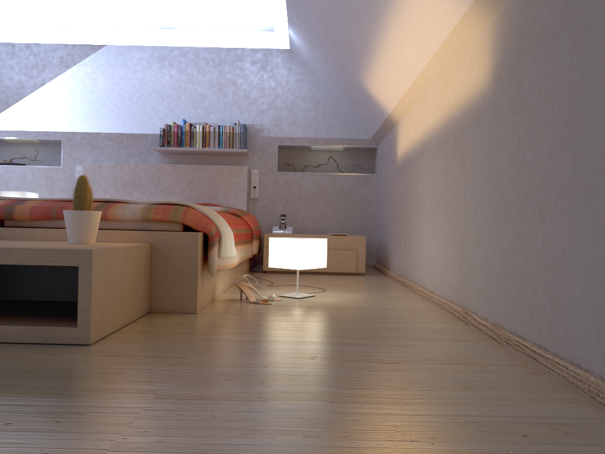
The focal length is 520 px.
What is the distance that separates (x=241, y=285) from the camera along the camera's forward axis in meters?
2.75

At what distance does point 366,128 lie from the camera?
203 inches

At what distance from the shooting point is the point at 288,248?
2856mm

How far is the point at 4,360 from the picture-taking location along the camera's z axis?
1.46m

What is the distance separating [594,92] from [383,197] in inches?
140

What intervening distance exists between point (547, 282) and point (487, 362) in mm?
296

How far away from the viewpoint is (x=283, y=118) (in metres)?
5.34

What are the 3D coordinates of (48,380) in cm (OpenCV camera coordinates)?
(-63, 38, 129)

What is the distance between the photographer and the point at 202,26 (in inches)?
207

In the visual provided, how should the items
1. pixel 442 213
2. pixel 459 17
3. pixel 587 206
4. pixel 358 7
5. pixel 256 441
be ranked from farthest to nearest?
1. pixel 358 7
2. pixel 442 213
3. pixel 459 17
4. pixel 587 206
5. pixel 256 441

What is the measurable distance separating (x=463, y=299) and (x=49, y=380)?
1.71 meters

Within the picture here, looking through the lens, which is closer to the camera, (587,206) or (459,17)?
(587,206)

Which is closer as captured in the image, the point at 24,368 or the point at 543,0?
the point at 24,368

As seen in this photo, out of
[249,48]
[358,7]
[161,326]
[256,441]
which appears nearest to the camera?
[256,441]

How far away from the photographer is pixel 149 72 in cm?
535

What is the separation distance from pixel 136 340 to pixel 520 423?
47.6 inches

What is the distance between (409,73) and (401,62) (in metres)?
0.08

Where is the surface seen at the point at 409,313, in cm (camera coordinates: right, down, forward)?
(50, 41, 246)

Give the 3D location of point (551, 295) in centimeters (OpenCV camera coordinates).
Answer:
(72, 20, 152)

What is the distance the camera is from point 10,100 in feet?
17.6

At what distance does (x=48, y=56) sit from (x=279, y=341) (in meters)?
4.85

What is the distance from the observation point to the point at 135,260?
2.10 meters

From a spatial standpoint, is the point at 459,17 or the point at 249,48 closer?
the point at 459,17
